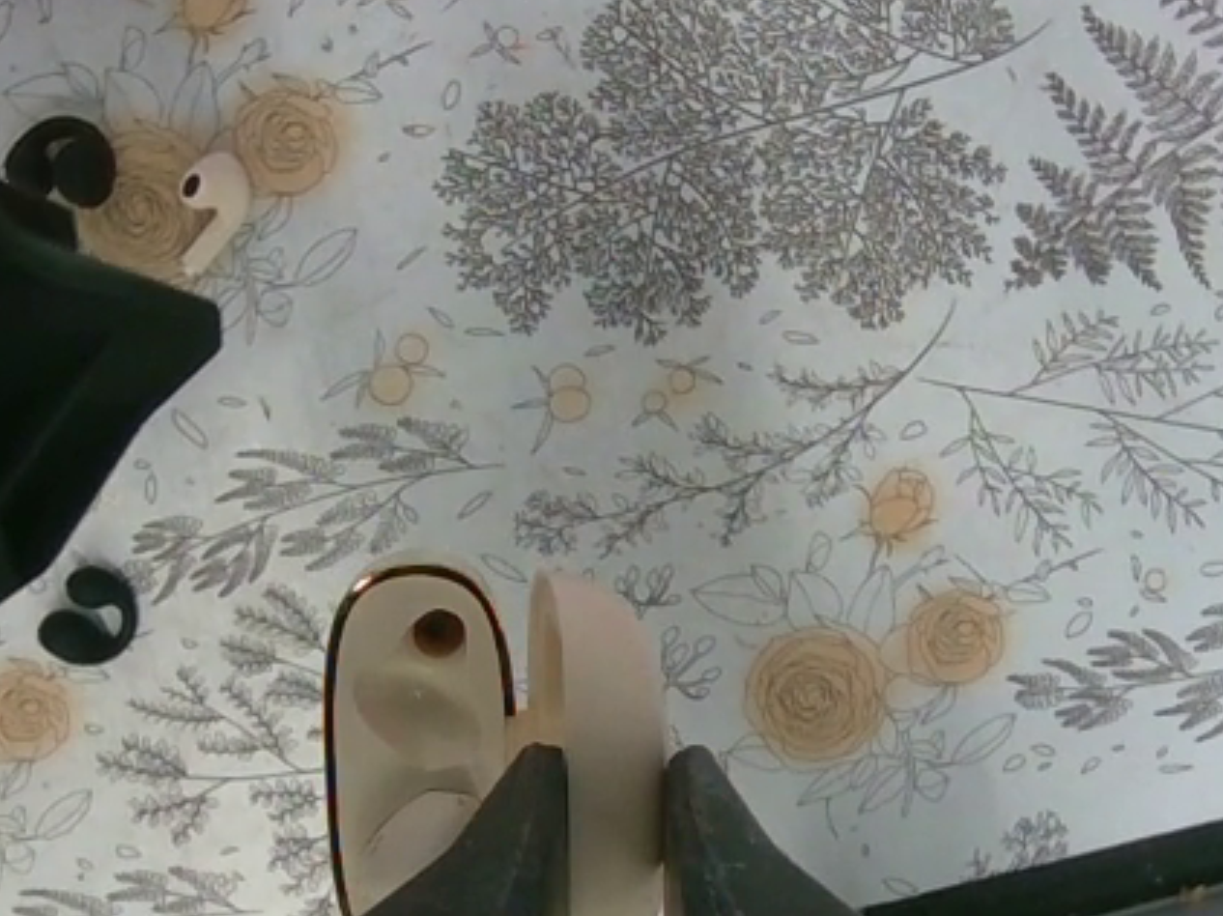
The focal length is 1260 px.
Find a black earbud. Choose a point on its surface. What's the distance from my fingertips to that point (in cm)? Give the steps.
Where the fingertips would meet: pixel (616, 777), depth: about 14.9 cm
Black earbud: pixel (76, 639), depth: about 33.8 cm
Forward = object depth - fingertip depth = 33.8 - 14.9 = 18.9 cm
Right of the fingertips: about -14.7 cm
Down from the fingertips: about -1.4 cm
Straight-line distance = sqrt(forward^2 + right^2 + down^2) = sqrt(18.9^2 + (-14.7)^2 + (-1.4)^2) = 24.0 cm
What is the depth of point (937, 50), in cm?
31.8
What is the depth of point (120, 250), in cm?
32.8
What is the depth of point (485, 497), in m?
0.34
